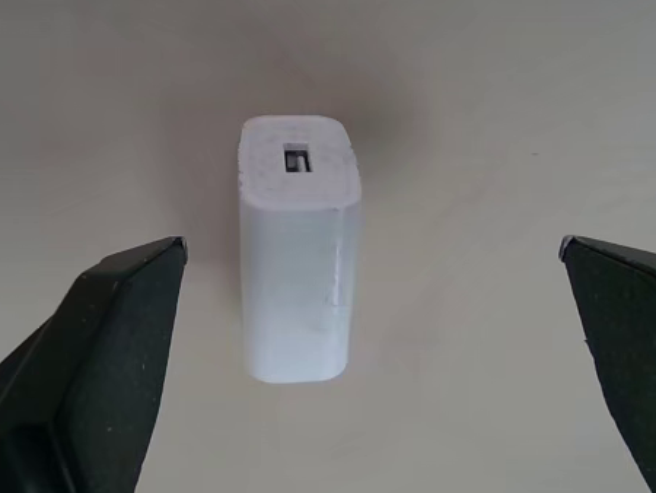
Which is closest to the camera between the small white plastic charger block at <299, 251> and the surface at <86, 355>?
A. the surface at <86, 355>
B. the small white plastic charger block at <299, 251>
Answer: A
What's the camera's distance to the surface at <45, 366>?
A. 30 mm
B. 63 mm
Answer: B
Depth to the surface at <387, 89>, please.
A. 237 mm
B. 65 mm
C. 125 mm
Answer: C
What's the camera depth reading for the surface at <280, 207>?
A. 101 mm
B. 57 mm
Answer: A
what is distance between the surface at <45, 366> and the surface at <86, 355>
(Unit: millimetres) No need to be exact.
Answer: 4 mm
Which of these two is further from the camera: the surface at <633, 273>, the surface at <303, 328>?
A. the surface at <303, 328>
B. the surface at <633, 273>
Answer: A
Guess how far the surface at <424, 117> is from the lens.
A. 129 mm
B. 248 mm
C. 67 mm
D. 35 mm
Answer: A
